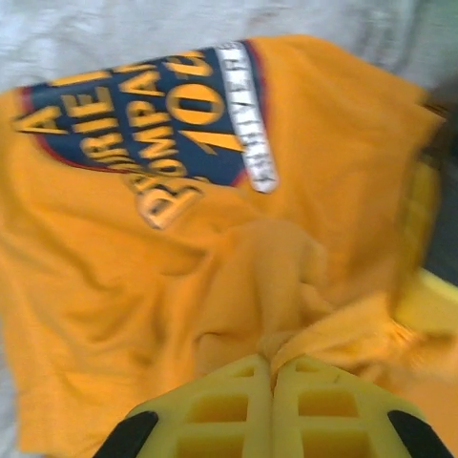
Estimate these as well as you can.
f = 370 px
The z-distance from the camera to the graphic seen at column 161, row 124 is 25 cm.
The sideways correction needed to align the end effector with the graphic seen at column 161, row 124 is 7 cm to the left.
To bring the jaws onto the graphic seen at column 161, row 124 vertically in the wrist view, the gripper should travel 3 cm up.
